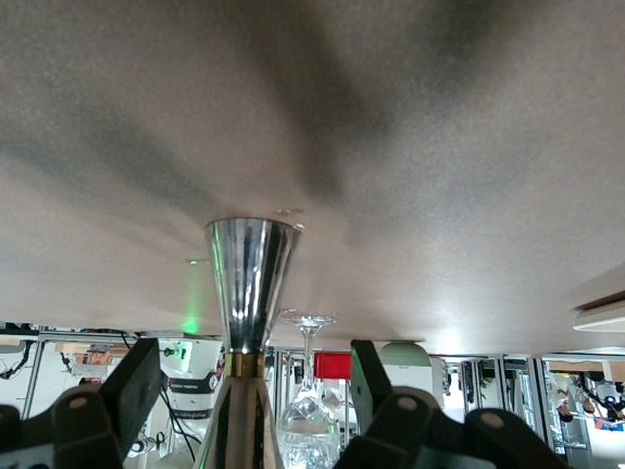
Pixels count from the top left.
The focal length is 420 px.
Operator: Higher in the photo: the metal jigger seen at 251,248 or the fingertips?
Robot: The metal jigger seen at 251,248
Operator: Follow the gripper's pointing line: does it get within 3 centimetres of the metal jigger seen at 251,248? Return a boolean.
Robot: False
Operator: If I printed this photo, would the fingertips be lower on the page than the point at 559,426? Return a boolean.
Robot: False
